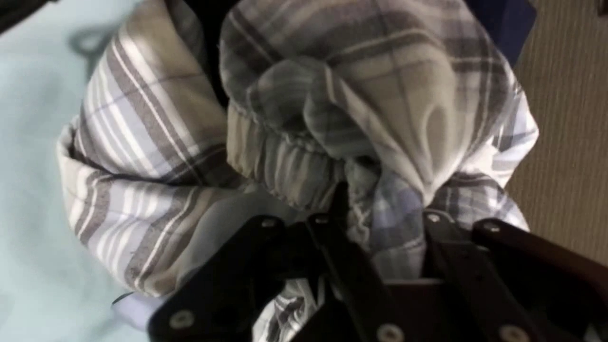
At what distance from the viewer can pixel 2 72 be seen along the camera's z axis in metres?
0.21

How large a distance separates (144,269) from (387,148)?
155 mm

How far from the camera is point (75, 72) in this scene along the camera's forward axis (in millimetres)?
219

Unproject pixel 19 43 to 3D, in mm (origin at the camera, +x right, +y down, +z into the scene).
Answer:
(-172, -77, 209)

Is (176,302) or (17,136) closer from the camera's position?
(176,302)

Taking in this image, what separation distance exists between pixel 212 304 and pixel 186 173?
124mm

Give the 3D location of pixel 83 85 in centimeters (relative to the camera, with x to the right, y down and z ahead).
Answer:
(-14.1, -5.5, 22.1)

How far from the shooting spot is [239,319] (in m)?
0.09

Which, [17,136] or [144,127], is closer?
[144,127]

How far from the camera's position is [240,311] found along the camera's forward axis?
93 millimetres

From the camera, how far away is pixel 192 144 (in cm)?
19.4

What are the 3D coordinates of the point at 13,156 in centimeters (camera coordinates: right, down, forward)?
(-18.4, -1.0, 21.9)

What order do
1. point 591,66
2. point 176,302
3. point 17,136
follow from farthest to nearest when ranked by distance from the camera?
point 591,66, point 17,136, point 176,302

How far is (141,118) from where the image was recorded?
0.630 feet

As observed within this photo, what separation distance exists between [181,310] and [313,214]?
61 millimetres

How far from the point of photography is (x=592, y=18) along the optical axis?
131.0cm

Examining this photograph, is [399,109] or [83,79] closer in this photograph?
[399,109]

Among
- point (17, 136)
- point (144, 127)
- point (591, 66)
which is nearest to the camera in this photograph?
point (144, 127)

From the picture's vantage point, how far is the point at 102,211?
0.662 ft

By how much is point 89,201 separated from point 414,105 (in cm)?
18.5

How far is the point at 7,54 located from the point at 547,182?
1605 millimetres

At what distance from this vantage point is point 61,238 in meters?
0.23
